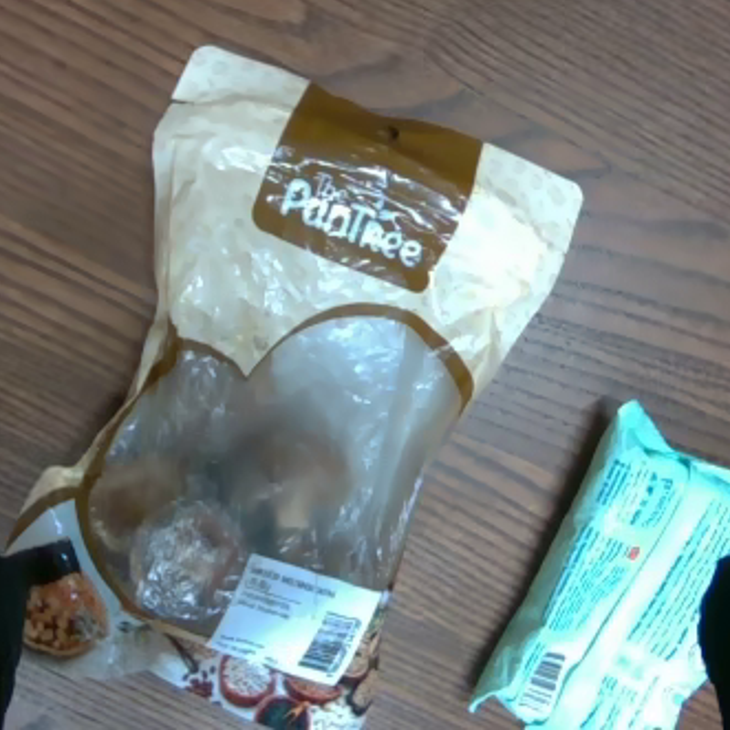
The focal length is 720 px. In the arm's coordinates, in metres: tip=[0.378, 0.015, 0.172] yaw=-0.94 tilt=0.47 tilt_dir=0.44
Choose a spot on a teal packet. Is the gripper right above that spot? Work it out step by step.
Teal packet: pixel (596, 667)
Where the gripper would land: (311, 437)
Error right in the image ≈ 0.106 m
Error up in the image ≈ -0.087 m
Image right, in the arm's axes = (cos(yaw), sin(yaw)) = (cos(-0.94), sin(-0.94)) = (0.590, -0.808)
Image up, in the arm's axes = (-sin(yaw), cos(yaw)) = (0.808, 0.590)
Move = error right × image right + error up × image up = 0.106 × (0.590, -0.808) + (-0.087) × (0.808, 0.590) = (-0.008, -0.137) m
Goal = tip + move = (0.378, 0.015) + (-0.008, -0.137) = (0.370, -0.122) m
Distance to move = √((-0.008)² + (-0.137)²) = 0.137 m
Lined up (within 0.02 m)? 0.137 ≥ 0.02, so no
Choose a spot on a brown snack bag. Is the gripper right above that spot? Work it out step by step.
Brown snack bag: pixel (365, 234)
Where the gripper would land: (311, 437)
Error right in the image ≈ 0.019 m
Error up in the image ≈ 0.069 m
Image right, in the arm's axes = (cos(yaw), sin(yaw)) = (cos(-0.94), sin(-0.94)) = (0.590, -0.808)
Image up, in the arm's axes = (-sin(yaw), cos(yaw)) = (0.808, 0.590)
Move = error right × image right + error up × image up = 0.019 × (0.590, -0.808) + 0.069 × (0.808, 0.590) = (0.067, 0.025) m
Goal = tip + move = (0.378, 0.015) + (0.067, 0.025) = (0.445, 0.040) m
Distance to move = √(0.067² + 0.025²) = 0.072 m
Lined up (within 0.02 m)? 0.072 ≥ 0.02, so no
